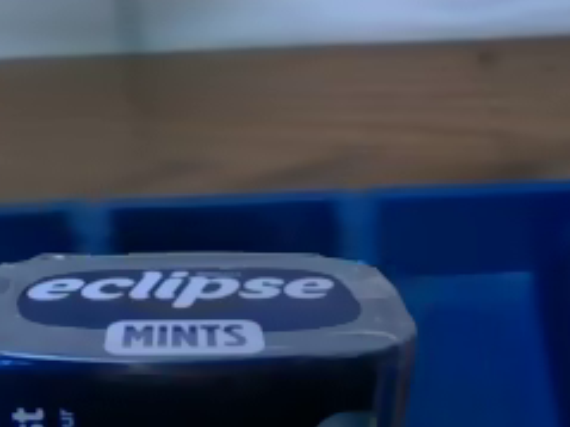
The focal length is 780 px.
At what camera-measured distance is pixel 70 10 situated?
0.391 m

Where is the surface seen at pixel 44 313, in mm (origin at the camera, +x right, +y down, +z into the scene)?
(-22, 9, 69)

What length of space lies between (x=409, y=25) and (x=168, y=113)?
13.2 centimetres

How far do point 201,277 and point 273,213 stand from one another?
0.228m

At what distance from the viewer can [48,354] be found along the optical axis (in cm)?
6.2

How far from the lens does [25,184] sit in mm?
390

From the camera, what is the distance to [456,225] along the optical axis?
1.075ft

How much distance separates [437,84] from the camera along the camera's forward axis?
0.429 meters

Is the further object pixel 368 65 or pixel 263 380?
pixel 368 65

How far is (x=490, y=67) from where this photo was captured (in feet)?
1.427

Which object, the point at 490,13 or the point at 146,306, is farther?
the point at 490,13

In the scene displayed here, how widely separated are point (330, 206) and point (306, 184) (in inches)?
3.69

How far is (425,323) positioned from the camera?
14.37 inches

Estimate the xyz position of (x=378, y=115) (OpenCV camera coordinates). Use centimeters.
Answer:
(4.7, -5.0, 41.8)

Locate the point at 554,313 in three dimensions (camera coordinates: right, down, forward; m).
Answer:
(0.117, 0.045, 0.353)

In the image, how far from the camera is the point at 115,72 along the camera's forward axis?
0.425m

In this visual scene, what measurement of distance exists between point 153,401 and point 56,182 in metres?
0.347

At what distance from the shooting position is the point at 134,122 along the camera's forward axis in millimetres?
409

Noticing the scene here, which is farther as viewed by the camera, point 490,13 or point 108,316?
point 490,13

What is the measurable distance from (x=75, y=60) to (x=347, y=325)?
390 mm

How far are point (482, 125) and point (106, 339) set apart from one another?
377mm
